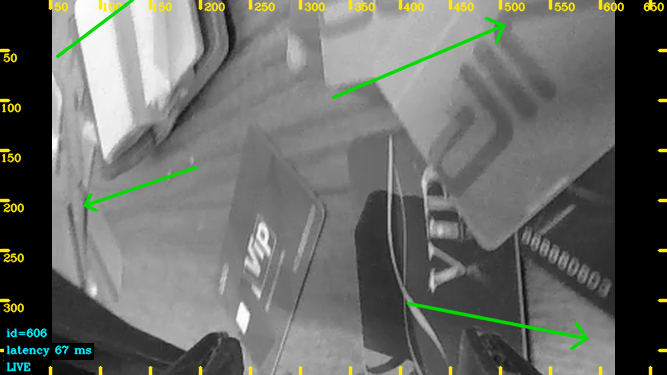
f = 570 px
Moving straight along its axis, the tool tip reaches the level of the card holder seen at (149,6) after 7.1 in.
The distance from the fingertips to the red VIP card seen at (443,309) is 1.8 in.
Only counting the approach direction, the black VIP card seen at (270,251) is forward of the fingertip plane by 3.9 in.
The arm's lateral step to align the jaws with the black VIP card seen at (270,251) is 1.1 in left.
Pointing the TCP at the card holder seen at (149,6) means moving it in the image up.
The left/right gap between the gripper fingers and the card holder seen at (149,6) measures 3.5 in left.
